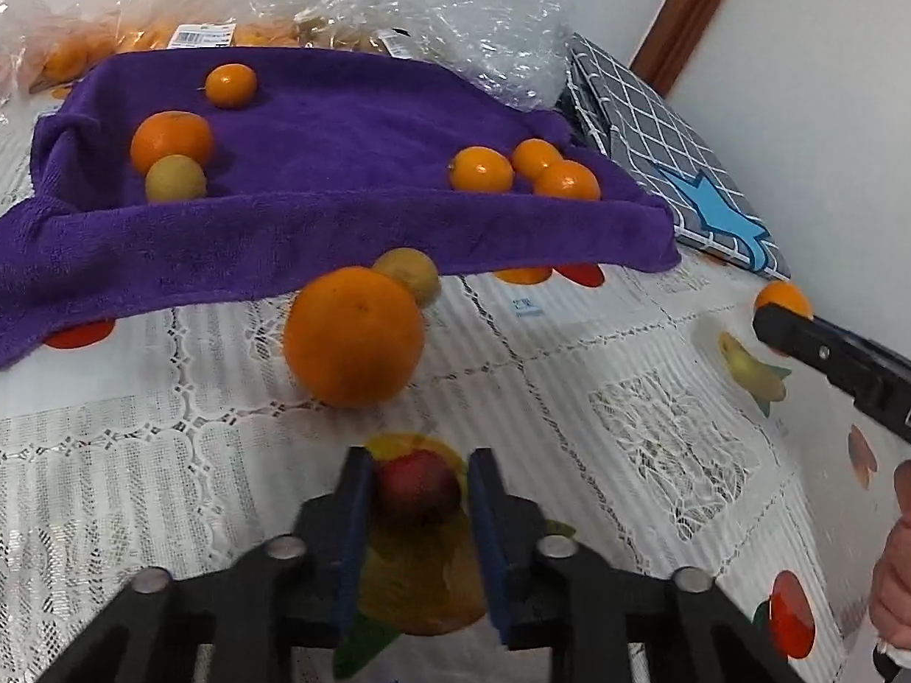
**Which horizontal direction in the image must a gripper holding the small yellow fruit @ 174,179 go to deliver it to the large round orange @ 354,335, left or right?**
Right

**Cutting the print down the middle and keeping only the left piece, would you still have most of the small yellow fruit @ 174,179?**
Yes

